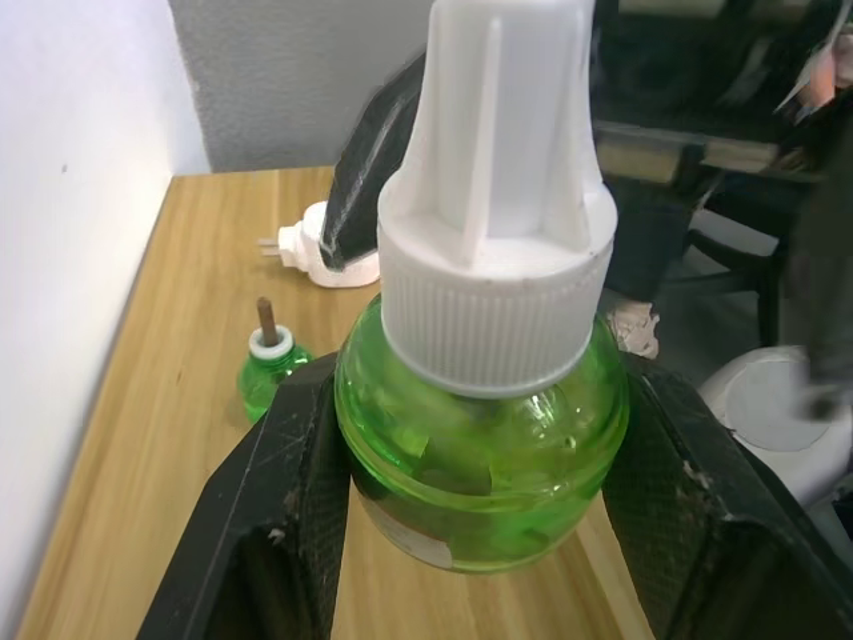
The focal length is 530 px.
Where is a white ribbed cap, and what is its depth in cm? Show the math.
Position in the image: (499, 212)
Edges: (380, 198), (611, 198)
Span in pixels = 611 − 380 = 231 px
Real span ≈ 2.6 cm
Distance from the camera = focal length × real span / span in pixels = 530 × 2.6 / 231 = 6.0 cm
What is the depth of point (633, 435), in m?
0.073
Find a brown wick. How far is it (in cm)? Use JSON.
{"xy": [264, 307], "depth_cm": 23.8}
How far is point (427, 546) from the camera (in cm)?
7.4
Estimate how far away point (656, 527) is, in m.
0.067
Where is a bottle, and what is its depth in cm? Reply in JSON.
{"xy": [481, 386], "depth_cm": 6.1}
